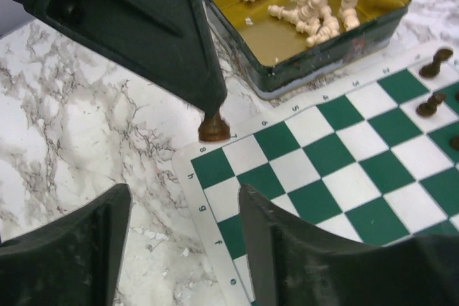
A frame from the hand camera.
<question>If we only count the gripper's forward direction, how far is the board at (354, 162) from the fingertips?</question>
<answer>85 millimetres</answer>
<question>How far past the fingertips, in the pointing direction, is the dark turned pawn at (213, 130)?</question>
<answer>11 millimetres</answer>
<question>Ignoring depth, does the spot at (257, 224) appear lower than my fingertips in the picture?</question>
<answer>yes</answer>
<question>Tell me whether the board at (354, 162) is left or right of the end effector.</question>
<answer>right</answer>
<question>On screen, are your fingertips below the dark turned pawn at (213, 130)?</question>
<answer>yes</answer>
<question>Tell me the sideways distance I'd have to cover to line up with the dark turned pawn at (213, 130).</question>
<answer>right by 15 millimetres</answer>
